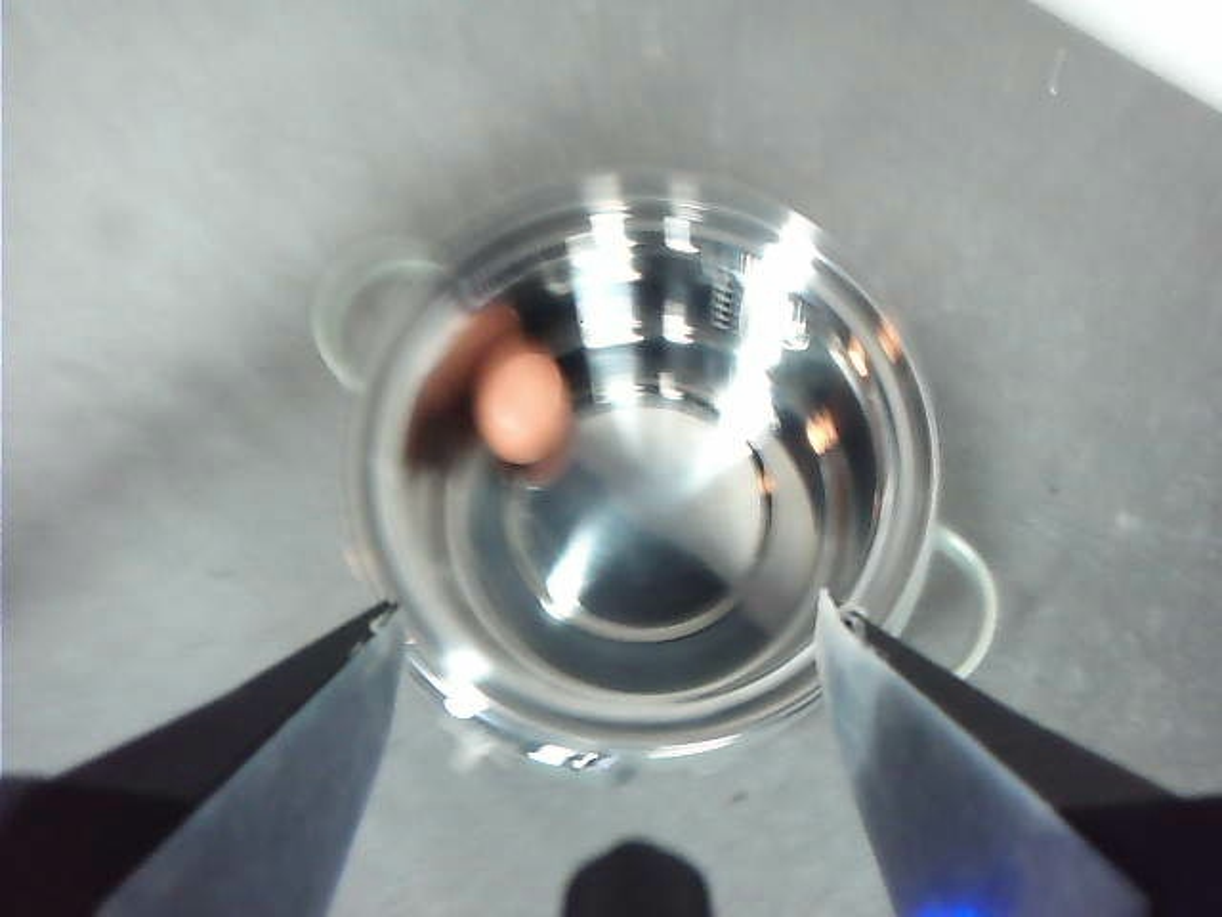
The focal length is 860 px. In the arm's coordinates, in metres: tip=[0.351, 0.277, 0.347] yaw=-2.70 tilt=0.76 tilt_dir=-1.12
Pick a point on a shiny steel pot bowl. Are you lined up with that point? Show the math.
Shiny steel pot bowl: pixel (617, 606)
Going straight down, the gripper lands at: (626, 729)
Offset right in the picture ≈ -0.004 m
Offset up in the picture ≈ 0.066 m
Picture right, in the arm's axes = (cos(yaw), sin(yaw)) = (cos(-2.70), sin(-2.70)) = (-0.904, -0.427)
Picture up, in the arm's axes = (-sin(yaw), cos(yaw)) = (0.427, -0.904)
Move = offset right × picture right + offset up × picture up = -0.004 × (-0.904, -0.427) + 0.066 × (0.427, -0.904) = (0.032, -0.058) m
Target = tip + move = (0.351, 0.277) + (0.032, -0.058) = (0.383, 0.219) m
Length of the move = √(0.032² + (-0.058)²) = 0.066 m
Lined up (within 0.02 m)? 0.066 ≥ 0.02, so no
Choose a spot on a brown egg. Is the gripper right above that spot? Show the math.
Brown egg: pixel (524, 411)
Going straight down, the gripper lands at: (626, 729)
Offset right in the picture ≈ -0.047 m
Offset up in the picture ≈ 0.141 m
Picture right, in the arm's axes = (cos(yaw), sin(yaw)) = (cos(-2.70), sin(-2.70)) = (-0.904, -0.427)
Picture up, in the arm's axes = (-sin(yaw), cos(yaw)) = (0.427, -0.904)
Move = offset right × picture right + offset up × picture up = -0.047 × (-0.904, -0.427) + 0.141 × (0.427, -0.904) = (0.103, -0.107) m
Target = tip + move = (0.351, 0.277) + (0.103, -0.107) = (0.454, 0.170) m
Length of the move = √(0.103² + (-0.107)²) = 0.149 m
Lined up (within 0.02 m)? 0.149 ≥ 0.02, so no
